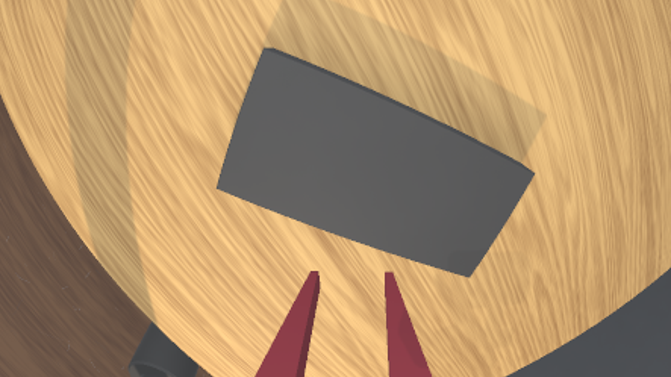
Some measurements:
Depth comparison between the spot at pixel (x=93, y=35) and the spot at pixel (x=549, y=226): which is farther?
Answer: The spot at pixel (x=549, y=226).
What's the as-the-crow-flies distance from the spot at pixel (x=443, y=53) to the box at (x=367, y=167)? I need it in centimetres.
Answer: Roughly 10.0 cm.
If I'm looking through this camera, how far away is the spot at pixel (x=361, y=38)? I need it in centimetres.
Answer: Roughly 22.3 cm.
